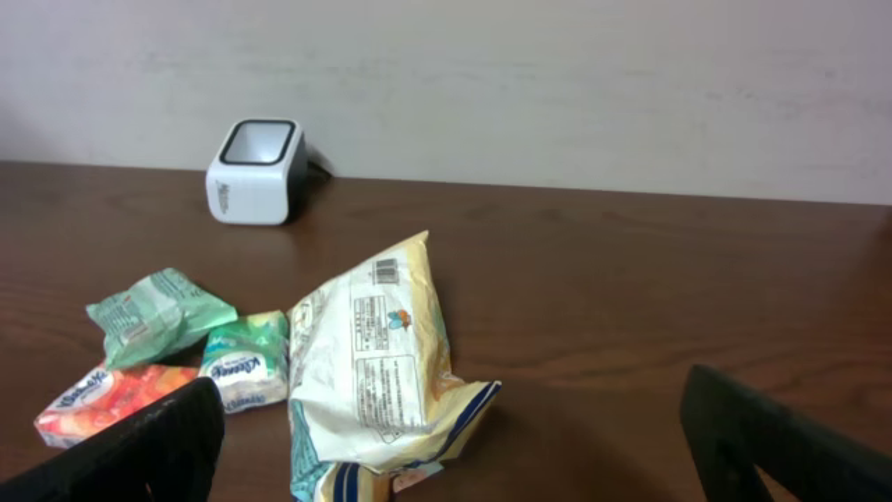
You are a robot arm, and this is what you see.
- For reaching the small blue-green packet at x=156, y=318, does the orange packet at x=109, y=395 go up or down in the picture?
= up
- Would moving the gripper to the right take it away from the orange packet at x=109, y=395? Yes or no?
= yes
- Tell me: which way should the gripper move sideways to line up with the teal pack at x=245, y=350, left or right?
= left
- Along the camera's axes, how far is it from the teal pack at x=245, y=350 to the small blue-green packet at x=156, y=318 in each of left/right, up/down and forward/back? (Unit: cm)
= 6.7 to the left, then 1.8 up, then 1.6 forward
